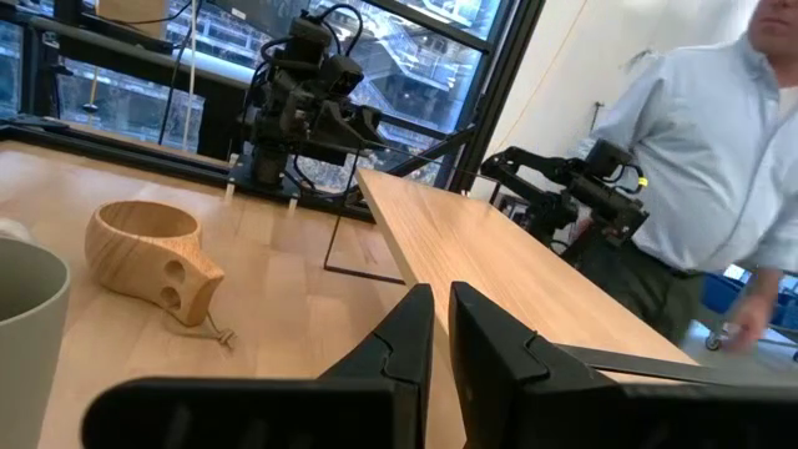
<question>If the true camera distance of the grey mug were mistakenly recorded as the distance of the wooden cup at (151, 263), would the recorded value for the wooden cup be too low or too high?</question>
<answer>too low</answer>
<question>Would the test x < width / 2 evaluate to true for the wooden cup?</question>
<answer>yes</answer>
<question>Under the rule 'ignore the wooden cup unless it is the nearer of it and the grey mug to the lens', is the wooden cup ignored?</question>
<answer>yes</answer>
